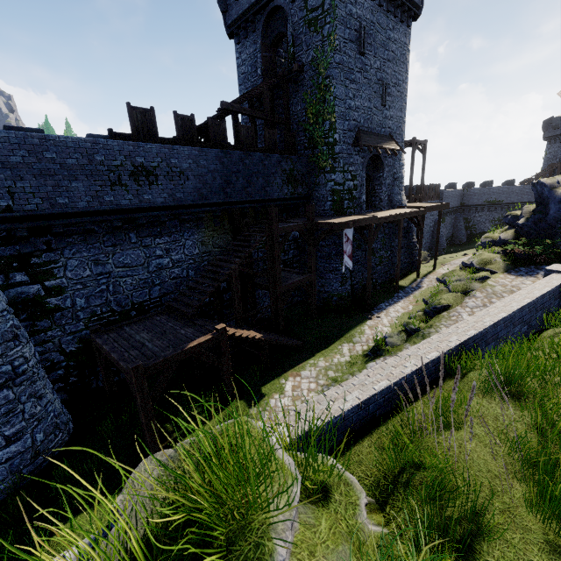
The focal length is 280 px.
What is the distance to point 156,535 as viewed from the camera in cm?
204

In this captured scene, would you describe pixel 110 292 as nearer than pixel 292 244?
Yes

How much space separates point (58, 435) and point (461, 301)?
17.9 metres

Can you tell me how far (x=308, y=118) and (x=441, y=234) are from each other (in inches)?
1198

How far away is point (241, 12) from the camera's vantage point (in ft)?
66.5

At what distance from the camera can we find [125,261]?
12336 millimetres

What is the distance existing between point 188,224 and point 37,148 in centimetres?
620

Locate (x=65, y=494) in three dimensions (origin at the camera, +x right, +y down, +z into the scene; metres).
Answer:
(-5.91, 5.89, 7.70)

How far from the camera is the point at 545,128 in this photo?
1857 inches

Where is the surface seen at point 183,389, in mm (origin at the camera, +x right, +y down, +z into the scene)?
(-3995, 4502, 11570)

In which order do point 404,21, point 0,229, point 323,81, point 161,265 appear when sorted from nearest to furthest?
1. point 0,229
2. point 161,265
3. point 323,81
4. point 404,21

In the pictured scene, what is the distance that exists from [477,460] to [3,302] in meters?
11.6

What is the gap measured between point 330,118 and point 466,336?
1621cm

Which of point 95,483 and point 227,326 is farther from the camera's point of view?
point 227,326

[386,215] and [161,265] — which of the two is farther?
[386,215]

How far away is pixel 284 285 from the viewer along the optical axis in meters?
14.9

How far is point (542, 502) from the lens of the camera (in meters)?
2.67

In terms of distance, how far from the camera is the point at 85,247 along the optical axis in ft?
36.6

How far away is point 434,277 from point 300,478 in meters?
24.3

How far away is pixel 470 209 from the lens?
45344 millimetres

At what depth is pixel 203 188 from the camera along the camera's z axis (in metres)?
14.0

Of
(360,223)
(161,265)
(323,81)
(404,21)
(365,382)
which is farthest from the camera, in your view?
(404,21)

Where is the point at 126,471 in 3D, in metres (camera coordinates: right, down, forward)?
(-4.58, 5.68, 8.36)
